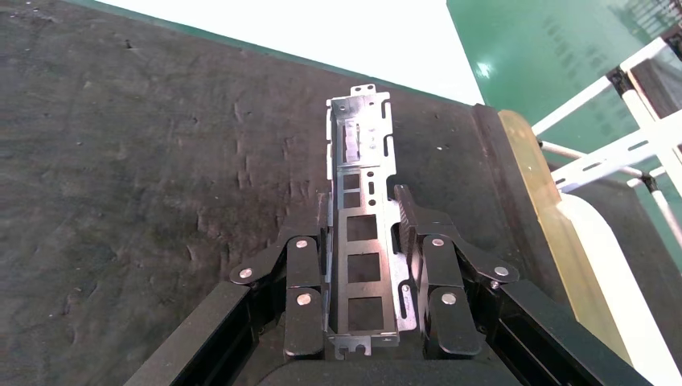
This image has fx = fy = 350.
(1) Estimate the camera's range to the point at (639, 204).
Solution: 47.6 inches
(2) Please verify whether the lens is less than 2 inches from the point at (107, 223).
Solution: nope
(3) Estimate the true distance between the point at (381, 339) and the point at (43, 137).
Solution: 6.7 inches
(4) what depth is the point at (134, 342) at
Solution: 5.3 inches
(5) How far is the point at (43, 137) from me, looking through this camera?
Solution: 6.1 inches
